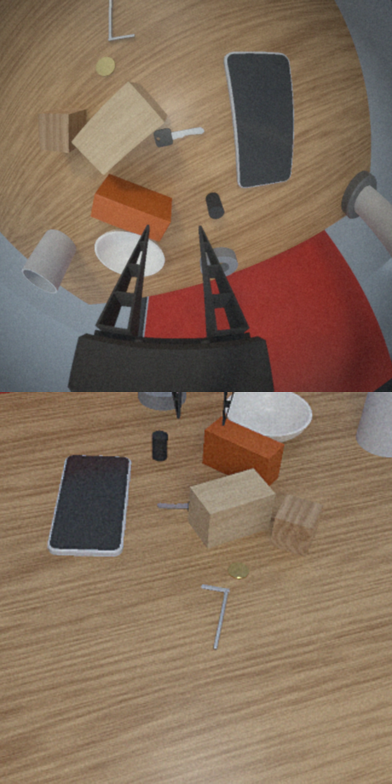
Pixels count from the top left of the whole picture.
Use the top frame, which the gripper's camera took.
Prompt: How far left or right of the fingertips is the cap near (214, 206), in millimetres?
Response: 43 millimetres to the right

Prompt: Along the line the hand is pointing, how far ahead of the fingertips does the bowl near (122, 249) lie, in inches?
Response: Approximately 2.2 inches

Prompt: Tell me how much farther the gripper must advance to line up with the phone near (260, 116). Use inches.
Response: Approximately 2.1 inches

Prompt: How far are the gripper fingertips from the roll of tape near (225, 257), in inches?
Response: Approximately 5.2 inches

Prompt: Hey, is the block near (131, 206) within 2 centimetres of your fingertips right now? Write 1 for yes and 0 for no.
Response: 0

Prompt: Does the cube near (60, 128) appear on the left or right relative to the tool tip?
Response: Left

